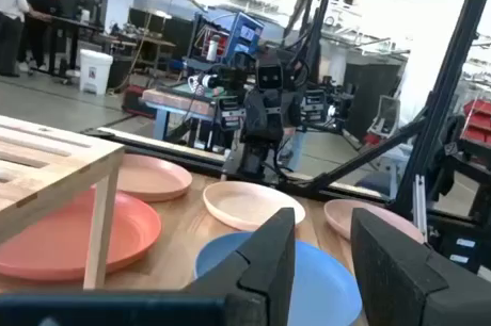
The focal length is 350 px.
> To slide the terracotta red plate near column 43, row 256 away from the centre of the photo, which side of it should I push, left or right?
Right
> Suppose a fan blew on the blue plate near column 326, row 308 from the side that faces the centre of the picture. Which way would it get pushed, right or left?
Right
